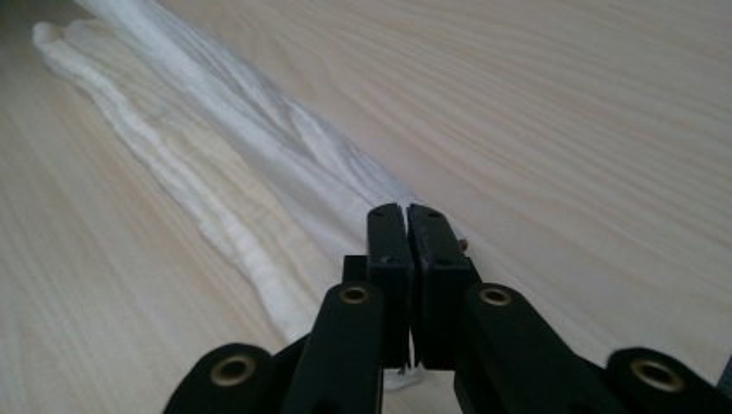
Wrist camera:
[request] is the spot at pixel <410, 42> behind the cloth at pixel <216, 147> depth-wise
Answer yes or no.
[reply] yes
